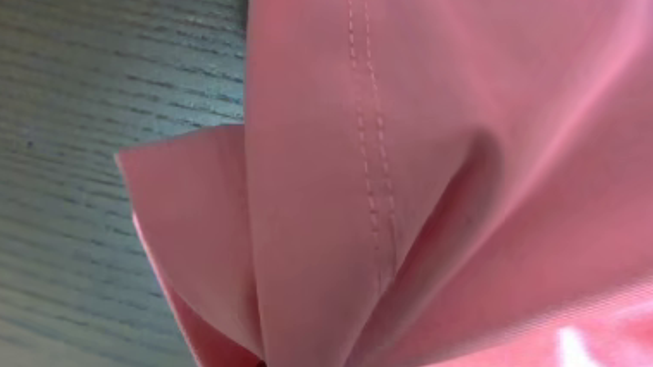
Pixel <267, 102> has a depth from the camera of 0.13 meters.
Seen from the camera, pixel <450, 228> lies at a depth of 0.13 meters.
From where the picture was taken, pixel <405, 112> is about 0.13 meters away.
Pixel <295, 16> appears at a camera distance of 0.13 meters.
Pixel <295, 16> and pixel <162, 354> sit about 0.12 meters from each other.
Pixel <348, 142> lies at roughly 0.13 meters from the camera.
